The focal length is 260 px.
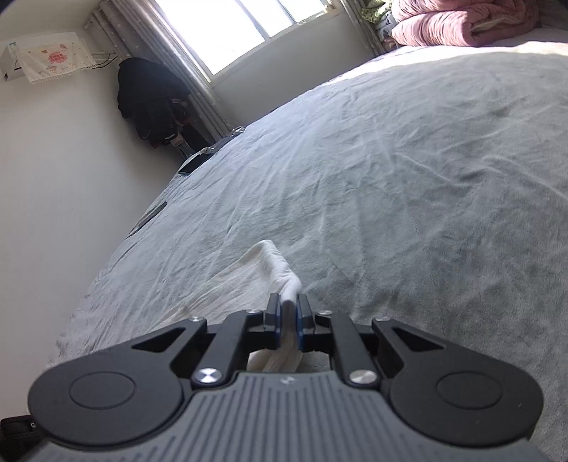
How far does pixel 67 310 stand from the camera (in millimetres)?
1055

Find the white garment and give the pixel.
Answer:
(277, 269)

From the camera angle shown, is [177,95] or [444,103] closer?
[444,103]

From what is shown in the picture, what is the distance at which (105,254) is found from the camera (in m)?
1.413

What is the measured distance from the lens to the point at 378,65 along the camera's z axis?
34.26 inches

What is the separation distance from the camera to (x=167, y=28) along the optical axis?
5.574 feet

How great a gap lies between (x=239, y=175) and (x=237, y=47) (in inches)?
83.46

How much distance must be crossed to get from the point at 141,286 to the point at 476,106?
637 mm

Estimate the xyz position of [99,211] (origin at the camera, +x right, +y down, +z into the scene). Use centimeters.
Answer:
(-124.7, -17.2, 144.7)

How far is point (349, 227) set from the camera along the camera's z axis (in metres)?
0.242

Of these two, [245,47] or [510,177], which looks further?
[245,47]

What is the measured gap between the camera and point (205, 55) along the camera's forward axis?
2004mm

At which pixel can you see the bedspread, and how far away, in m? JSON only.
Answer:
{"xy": [426, 177], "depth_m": 0.230}

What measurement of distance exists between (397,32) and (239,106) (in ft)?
5.287

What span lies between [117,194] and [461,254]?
2.012 metres

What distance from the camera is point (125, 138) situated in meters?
1.811

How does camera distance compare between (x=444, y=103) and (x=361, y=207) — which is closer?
(x=361, y=207)

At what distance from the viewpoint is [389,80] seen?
594 mm

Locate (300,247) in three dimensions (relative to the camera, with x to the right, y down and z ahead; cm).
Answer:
(1.5, 1.0, 26.2)
